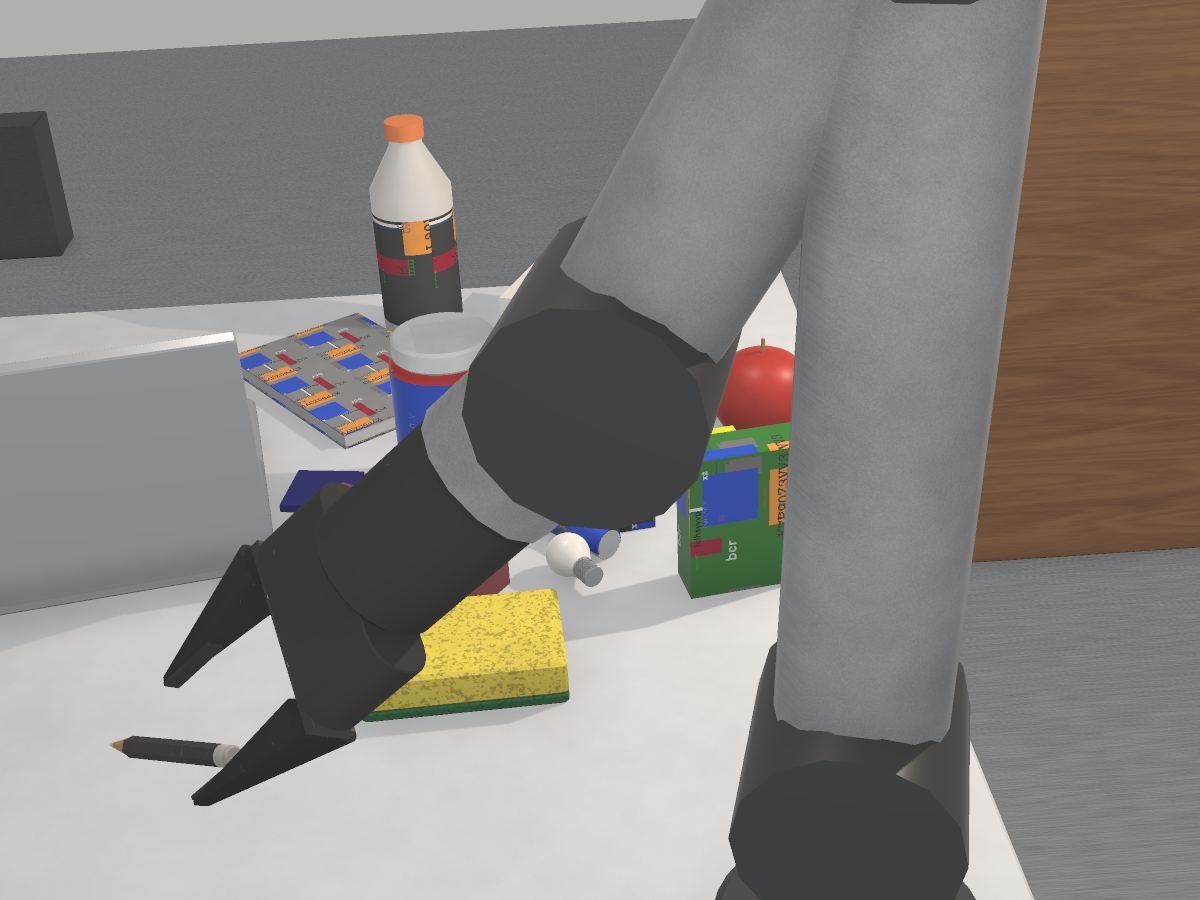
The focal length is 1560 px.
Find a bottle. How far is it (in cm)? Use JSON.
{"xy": [414, 227], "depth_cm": 121.9}
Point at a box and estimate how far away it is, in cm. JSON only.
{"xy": [735, 513], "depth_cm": 91.7}
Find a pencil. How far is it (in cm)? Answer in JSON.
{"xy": [177, 751], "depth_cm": 69.5}
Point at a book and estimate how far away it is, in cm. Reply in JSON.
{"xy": [330, 378], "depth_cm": 119.4}
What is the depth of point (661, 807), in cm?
78.4
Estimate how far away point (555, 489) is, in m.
0.566
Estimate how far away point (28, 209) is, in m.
3.669
